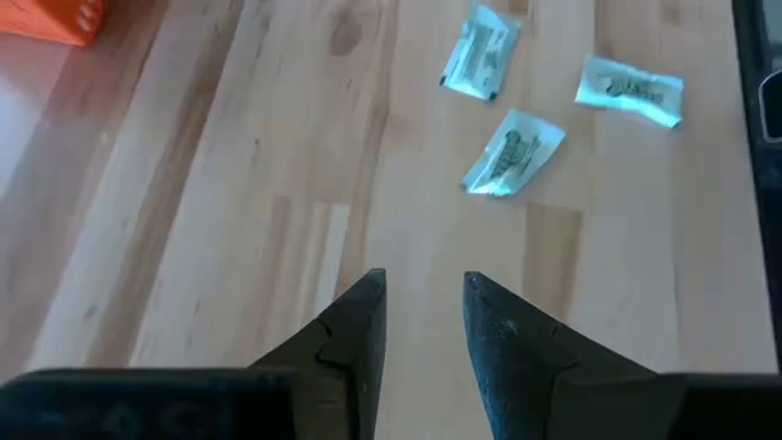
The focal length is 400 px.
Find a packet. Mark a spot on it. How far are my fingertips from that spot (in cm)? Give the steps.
Where the fingertips would meet: pixel (430, 293), depth ≈ 11.0 cm
Packet: pixel (620, 87), depth ≈ 23.8 cm
Ahead = object depth − fingertip depth = 23.8 − 11.0 = 12.8 cm
Right of the fingertips ≈ 12.7 cm
Down from the fingertips ≈ -10.2 cm
Straight-line distance = √(ahead² + right² + down²) = √(12.8² + 12.7² + (-10.2)²) = 20.7 cm
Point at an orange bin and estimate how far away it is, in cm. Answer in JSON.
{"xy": [61, 20], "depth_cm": 21.0}
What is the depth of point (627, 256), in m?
0.214
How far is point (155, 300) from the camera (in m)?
0.191
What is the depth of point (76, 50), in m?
0.226
